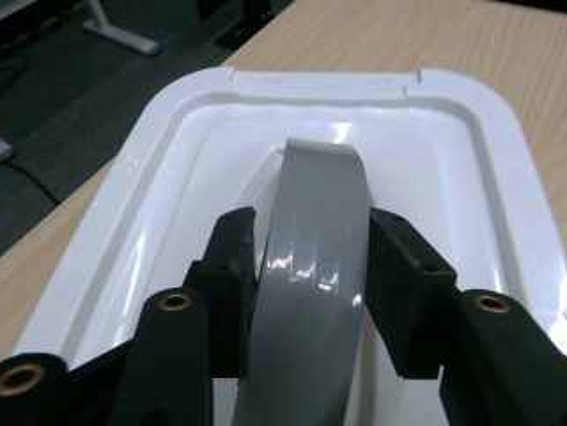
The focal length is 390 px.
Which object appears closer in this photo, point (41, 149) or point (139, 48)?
point (41, 149)

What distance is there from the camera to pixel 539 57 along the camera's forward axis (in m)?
0.394

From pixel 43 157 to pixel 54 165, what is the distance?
0.074 m

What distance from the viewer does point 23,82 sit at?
167.1 cm

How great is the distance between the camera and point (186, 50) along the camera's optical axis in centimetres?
168.9

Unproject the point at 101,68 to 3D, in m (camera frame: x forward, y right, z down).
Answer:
(1.674, -0.804, -0.639)

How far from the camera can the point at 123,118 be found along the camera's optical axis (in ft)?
4.796

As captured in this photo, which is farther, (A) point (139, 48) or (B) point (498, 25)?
(A) point (139, 48)

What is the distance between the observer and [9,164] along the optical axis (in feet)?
4.507

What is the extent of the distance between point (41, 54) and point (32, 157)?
28.72 inches

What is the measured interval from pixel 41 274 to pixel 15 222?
1.146 meters

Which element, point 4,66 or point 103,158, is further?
point 4,66

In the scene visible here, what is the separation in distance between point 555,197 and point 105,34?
2.014 m

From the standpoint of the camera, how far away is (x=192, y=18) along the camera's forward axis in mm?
1848

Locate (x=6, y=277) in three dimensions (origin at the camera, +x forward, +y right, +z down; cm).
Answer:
(29.2, -21.6, 5.0)

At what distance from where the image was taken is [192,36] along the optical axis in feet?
5.760

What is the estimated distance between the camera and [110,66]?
168.1 cm

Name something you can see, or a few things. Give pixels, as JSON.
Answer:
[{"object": "grey arched handle", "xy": [316, 203]}]
